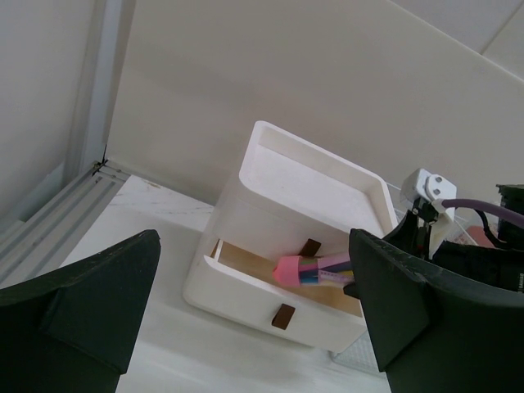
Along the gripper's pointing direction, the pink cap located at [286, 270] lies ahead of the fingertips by 0.12 m.
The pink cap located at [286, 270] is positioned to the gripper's right.
